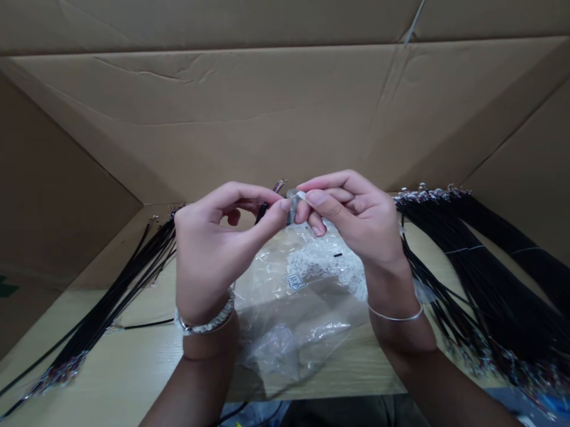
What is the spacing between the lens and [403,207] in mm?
542

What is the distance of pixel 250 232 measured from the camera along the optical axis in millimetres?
135

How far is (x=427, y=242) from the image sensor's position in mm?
474

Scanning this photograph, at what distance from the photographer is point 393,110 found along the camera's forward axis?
1.394ft

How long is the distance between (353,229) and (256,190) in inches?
3.43

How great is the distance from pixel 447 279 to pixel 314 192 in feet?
1.460

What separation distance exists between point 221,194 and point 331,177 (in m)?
0.086

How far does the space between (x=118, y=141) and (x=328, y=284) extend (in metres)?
0.651

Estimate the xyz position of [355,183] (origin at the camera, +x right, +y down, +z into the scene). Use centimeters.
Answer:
(5.6, -3.2, 14.9)

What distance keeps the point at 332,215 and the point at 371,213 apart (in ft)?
0.108

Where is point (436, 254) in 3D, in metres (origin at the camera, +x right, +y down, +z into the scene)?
(0.363, 0.130, 0.439)

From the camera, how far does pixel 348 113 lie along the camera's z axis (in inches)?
16.74

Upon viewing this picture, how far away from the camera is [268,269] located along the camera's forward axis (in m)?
0.419

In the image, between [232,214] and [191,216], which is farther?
[232,214]

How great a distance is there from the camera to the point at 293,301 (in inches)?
14.13

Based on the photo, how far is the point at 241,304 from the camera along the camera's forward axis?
0.359 metres

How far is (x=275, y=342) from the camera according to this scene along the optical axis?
0.292 m

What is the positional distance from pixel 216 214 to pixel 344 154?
1.649ft

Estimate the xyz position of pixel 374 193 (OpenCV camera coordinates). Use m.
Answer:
(0.071, -0.021, 0.146)
